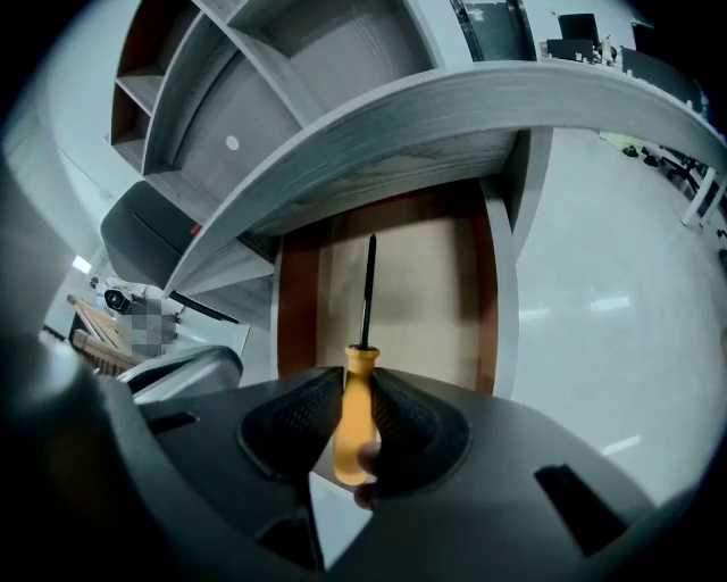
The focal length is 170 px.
How far into the scene is the open drawer @ (398,290), counting from the camera? I need it in cm. Return JSON.
Answer:
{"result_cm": 16.1}
How far is the screwdriver @ (358,392) from where the picture was taken? I need it in cm. Return JSON.
Answer:
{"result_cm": 9.9}
From where this photo was taken, how far away is point (326,346)? I need it in cm. Return JSON.
Answer:
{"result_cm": 19.1}
Using depth, how far is the screwdriver @ (358,392) from the open drawer @ (398,290)? I need it in cm. Return JSON.
Answer:
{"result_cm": 9.6}
Need the camera-distance difference: point (274,354) minus point (504,297). I need it in cm. Return JSON.
Answer:
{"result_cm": 7.6}
